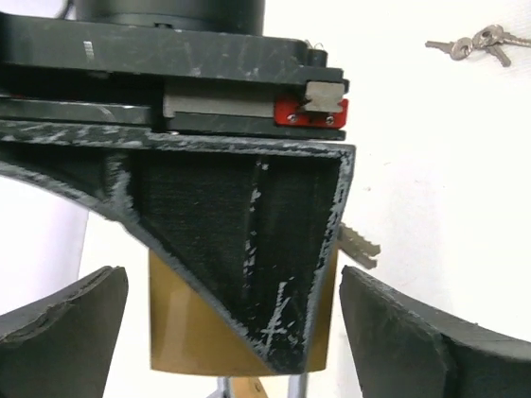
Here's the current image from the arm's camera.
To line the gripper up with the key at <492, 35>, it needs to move 23 centimeters to the right.
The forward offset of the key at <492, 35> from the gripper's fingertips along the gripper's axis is 26 centimeters.
